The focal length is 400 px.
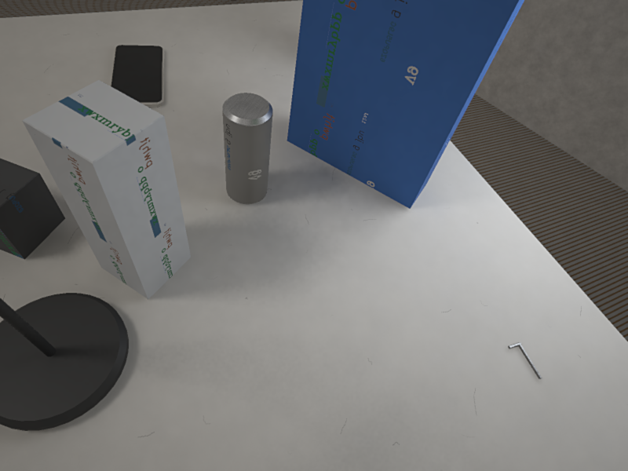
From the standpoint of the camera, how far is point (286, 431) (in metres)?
0.37

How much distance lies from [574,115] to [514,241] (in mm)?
2081

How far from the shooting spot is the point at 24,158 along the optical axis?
51.1cm

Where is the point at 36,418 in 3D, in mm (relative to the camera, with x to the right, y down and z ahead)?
(-229, 151, 331)

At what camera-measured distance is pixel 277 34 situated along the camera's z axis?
77.5cm

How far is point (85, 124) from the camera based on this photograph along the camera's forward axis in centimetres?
28.5

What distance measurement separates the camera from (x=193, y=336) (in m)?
0.41

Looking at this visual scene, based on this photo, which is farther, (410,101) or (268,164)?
(268,164)

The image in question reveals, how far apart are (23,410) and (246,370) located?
0.18 meters

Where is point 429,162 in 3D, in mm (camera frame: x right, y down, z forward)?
(141, -88, 488)

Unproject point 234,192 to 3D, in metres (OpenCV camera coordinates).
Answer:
(-0.099, -0.053, 0.501)

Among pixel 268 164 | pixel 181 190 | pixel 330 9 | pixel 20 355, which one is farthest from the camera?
pixel 181 190

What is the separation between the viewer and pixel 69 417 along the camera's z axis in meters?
0.34

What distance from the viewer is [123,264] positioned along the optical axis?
386 mm

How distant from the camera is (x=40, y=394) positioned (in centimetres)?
34.2

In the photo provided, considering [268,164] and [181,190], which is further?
[181,190]

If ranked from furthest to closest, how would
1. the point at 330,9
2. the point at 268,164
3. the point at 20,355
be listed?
the point at 268,164, the point at 330,9, the point at 20,355

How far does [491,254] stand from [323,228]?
0.735ft

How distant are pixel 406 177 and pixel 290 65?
344 millimetres

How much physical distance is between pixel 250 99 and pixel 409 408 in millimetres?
358

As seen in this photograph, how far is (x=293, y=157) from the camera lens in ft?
1.91

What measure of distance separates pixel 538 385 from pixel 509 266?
150mm

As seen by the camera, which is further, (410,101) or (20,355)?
(410,101)
